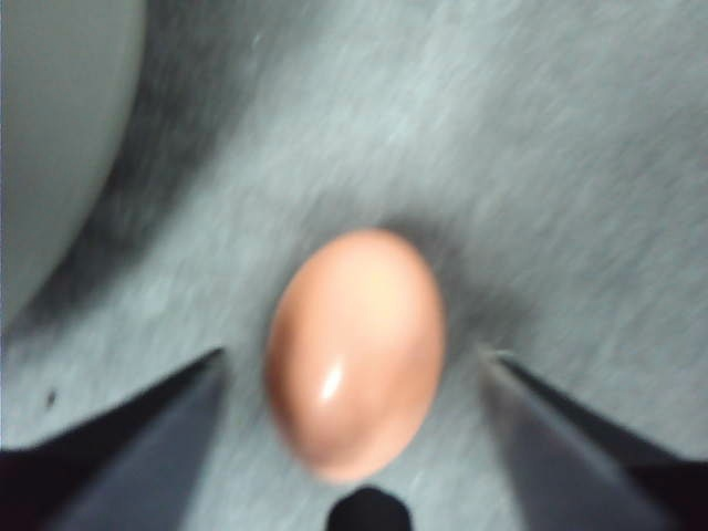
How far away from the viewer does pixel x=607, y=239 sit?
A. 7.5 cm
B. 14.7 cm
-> B.
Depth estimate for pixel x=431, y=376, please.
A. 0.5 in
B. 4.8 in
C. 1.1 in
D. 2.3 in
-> B.
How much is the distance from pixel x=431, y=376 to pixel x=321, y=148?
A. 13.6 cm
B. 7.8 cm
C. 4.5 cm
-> B.
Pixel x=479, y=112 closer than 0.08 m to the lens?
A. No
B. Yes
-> A.
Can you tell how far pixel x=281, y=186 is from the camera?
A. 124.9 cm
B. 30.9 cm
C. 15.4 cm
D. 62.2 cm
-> C.
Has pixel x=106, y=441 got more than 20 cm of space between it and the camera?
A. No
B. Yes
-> A.
